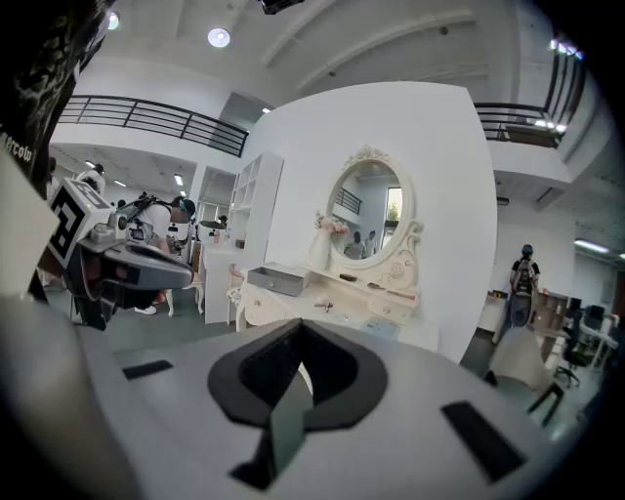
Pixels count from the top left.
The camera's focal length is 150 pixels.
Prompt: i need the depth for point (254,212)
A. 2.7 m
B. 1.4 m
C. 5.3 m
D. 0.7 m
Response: B.

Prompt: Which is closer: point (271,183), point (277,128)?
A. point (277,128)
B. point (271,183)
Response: B.

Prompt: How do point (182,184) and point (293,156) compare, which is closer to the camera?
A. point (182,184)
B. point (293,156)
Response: B.

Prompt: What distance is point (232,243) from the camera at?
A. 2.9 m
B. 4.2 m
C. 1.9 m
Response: C.

